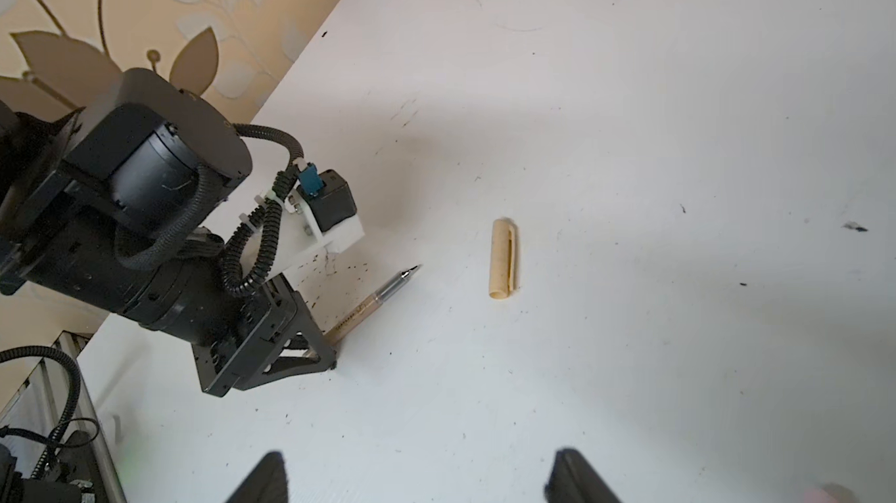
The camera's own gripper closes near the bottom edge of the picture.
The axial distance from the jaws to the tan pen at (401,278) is 248 millimeters.
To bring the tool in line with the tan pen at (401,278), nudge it left.
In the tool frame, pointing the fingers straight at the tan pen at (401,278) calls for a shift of 11 millimeters left and 115 millimeters down.
